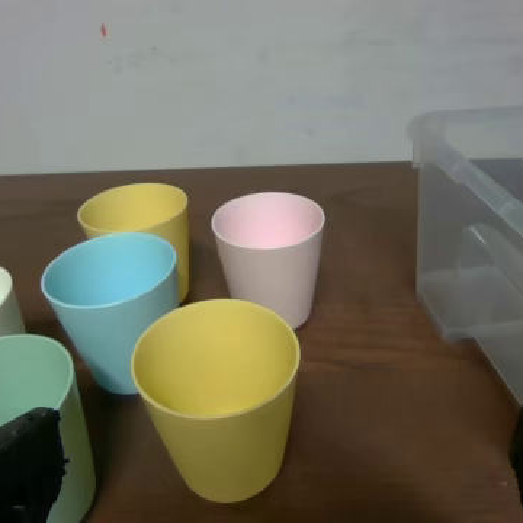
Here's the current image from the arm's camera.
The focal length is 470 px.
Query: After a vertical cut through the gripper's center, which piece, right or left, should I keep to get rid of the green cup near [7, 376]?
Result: right
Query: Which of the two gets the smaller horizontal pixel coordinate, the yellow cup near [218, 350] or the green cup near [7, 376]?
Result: the green cup
